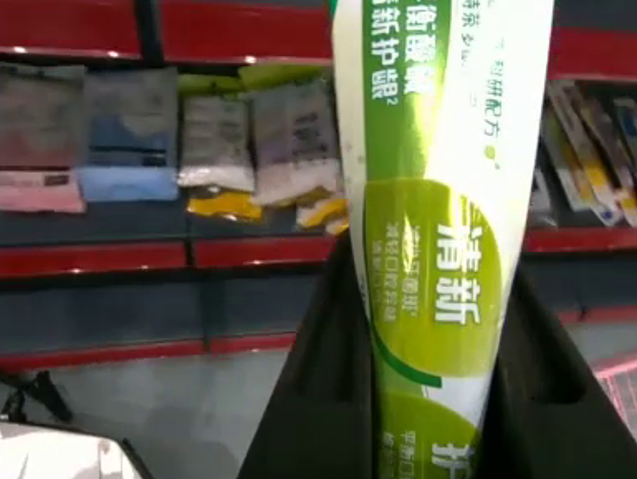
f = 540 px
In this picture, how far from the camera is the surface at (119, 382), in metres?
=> I'd estimate 1.187 metres.
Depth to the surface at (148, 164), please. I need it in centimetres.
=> Somewhere near 76.3 centimetres.
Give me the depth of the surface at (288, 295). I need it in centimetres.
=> Around 117.6 centimetres.
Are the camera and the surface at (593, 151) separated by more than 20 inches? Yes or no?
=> yes
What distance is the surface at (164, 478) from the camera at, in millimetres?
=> It's about 1136 millimetres away.
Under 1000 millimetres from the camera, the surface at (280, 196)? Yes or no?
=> yes
